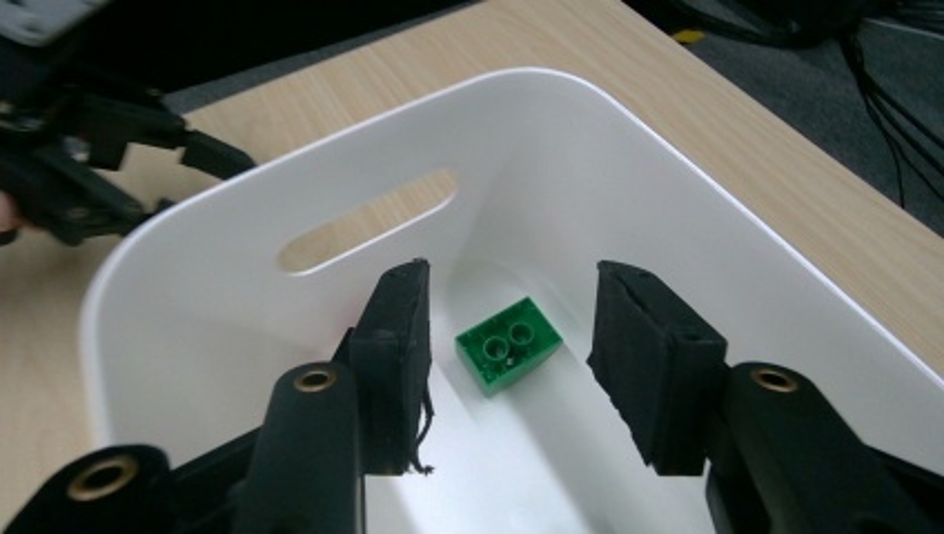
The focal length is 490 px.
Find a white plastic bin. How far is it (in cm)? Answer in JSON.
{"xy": [582, 194], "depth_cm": 21.0}
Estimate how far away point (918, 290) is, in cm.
30.1
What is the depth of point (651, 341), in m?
0.07
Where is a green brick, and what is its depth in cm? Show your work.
Location: (506, 345)
Endpoints: (471, 369), (545, 319)
Span in pixels = √((545 − 471)² + (369 − 319)²) = 89 px
True span ≈ 4.7 cm
Distance from the camera = focal length × true span ÷ span in pixels = 490 × 4.7 ÷ 89 = 25.9 cm
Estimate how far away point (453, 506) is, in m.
0.24
